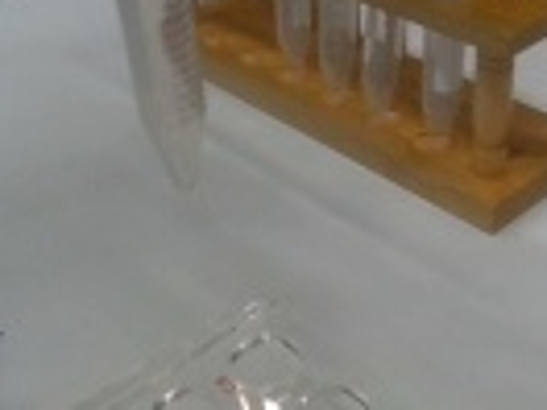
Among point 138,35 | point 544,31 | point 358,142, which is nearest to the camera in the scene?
point 138,35

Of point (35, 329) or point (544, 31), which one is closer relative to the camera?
point (544, 31)

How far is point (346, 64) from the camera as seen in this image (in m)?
0.407

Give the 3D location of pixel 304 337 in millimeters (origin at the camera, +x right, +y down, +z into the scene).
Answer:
(12, 47, 319)

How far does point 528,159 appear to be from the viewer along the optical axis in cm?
36.5

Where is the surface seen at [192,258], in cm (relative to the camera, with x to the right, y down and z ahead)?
(-3.1, 2.2, 36.1)

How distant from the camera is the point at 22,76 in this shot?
50.0 cm

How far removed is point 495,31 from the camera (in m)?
0.308

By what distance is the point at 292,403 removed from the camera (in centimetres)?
20.5

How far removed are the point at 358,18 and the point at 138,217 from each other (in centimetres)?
12.7

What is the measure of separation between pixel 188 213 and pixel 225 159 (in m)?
0.041

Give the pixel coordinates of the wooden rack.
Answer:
(408, 93)

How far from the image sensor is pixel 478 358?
30.1 cm

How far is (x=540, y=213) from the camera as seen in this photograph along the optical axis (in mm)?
359

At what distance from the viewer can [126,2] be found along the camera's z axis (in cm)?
19.7

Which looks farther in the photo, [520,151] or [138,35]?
[520,151]

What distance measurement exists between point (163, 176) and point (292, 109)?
0.067 meters

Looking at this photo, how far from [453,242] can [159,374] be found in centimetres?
16.8
